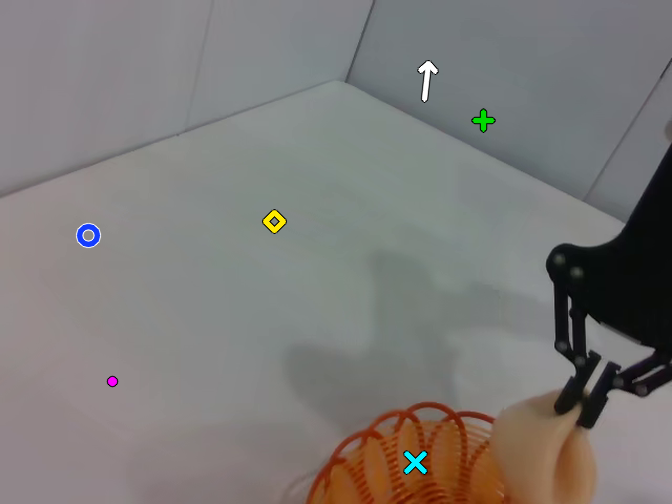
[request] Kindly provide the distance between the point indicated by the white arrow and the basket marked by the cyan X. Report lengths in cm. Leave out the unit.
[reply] 69.2
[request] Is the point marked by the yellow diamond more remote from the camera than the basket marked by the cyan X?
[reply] Yep
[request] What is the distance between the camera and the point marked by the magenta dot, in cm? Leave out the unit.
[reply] 38.9
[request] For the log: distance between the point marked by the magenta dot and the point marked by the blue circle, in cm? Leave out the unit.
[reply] 14.7
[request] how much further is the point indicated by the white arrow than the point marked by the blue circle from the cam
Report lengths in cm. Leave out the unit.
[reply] 45.2
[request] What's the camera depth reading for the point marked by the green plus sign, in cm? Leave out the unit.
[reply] 94.3
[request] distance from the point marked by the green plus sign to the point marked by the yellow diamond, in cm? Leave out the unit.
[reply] 47.4
